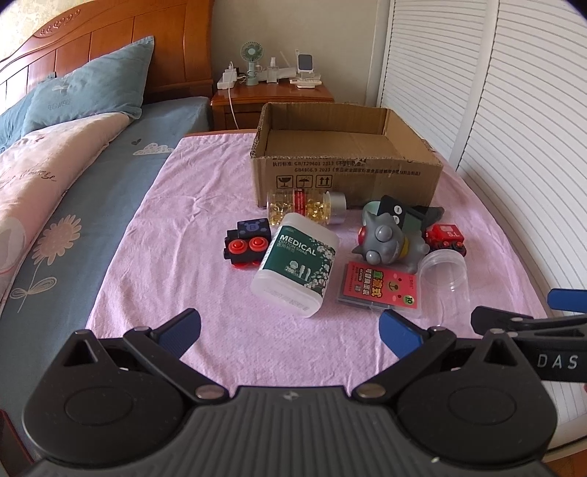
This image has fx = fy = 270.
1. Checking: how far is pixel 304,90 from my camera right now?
about 0.994 meters
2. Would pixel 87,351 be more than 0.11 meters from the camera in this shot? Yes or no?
no
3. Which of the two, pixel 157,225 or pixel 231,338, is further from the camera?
pixel 157,225
